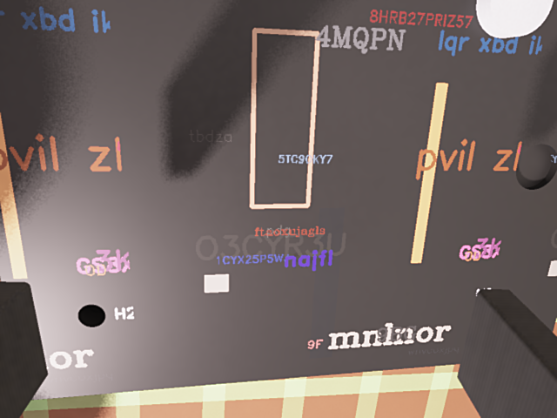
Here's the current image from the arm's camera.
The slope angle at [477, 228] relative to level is 0°.
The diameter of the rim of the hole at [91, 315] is 0.009 m.
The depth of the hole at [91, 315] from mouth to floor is 0.010 m.
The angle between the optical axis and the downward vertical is 20°.
